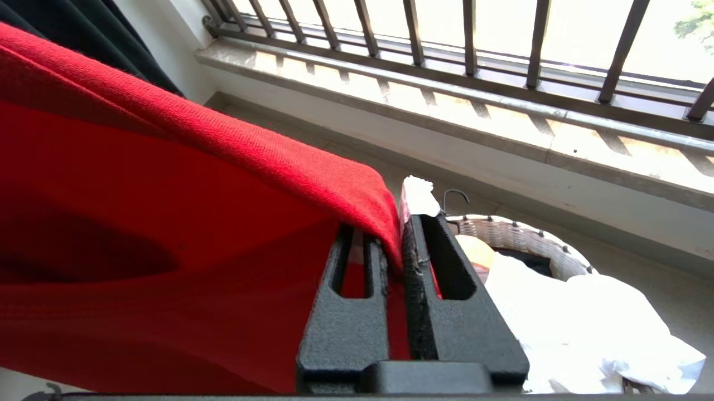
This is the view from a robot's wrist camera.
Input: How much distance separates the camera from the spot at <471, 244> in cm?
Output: Approx. 57.2 cm
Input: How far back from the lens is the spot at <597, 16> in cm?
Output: Approx. 60.6 cm
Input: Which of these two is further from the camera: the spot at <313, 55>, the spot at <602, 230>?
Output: The spot at <313, 55>
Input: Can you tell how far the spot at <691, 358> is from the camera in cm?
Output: Approx. 40.4 cm
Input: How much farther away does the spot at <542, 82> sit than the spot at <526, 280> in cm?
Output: Approx. 19.8 cm
